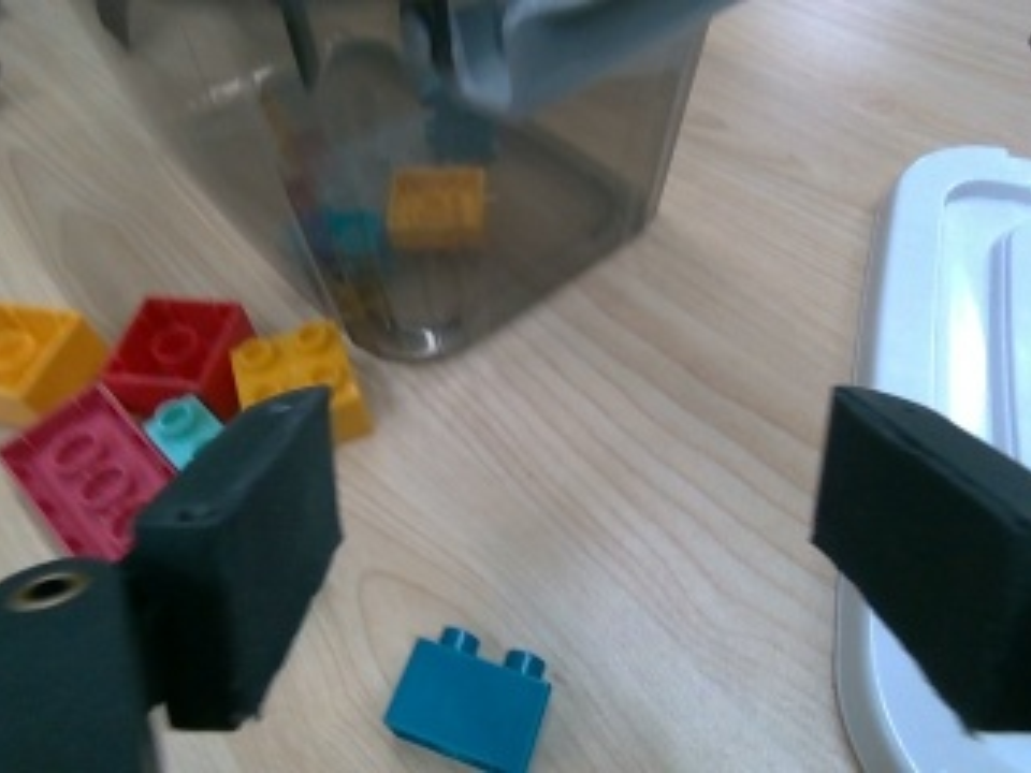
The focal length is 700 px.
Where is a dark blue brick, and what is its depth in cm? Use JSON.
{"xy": [472, 706], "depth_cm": 14.9}
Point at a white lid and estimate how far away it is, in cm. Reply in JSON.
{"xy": [968, 275], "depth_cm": 22.8}
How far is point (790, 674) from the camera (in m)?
0.162
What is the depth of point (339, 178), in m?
0.152
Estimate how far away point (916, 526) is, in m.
0.077
